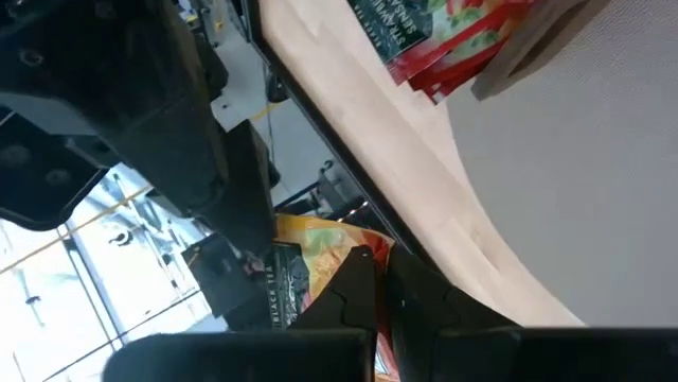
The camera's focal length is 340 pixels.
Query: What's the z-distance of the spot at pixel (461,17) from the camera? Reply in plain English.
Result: The distance from the camera to the spot at pixel (461,17) is 14.8 cm.
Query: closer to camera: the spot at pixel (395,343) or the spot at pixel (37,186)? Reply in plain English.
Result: Looking at the spot at pixel (395,343) and the spot at pixel (37,186), the camera sits closer to the spot at pixel (395,343).
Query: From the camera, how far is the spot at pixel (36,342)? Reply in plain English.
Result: From the viewpoint of this photo, the spot at pixel (36,342) is 347.3 cm away.
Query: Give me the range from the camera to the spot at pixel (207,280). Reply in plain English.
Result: The distance from the camera to the spot at pixel (207,280) is 282.0 cm.
